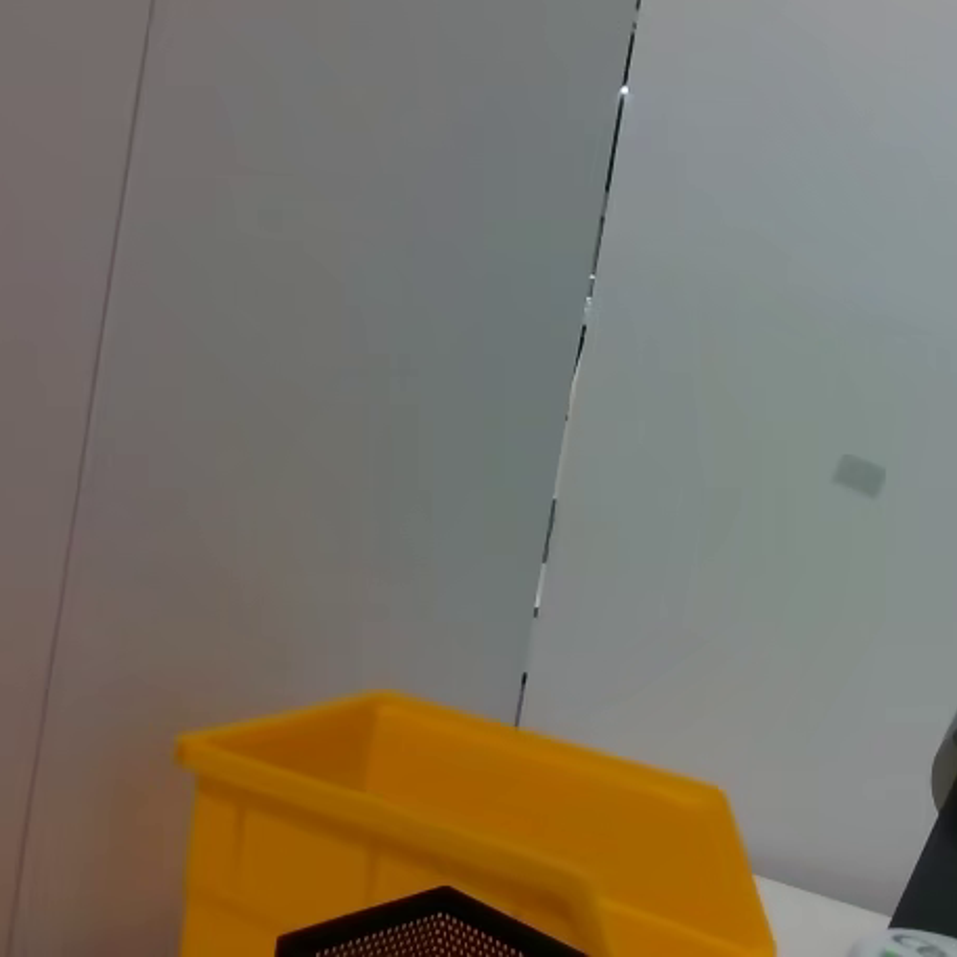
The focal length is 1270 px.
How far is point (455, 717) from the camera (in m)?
0.598
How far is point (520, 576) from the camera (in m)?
0.833
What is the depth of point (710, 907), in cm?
54.2
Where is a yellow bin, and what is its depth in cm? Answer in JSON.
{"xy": [350, 805], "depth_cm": 46.5}
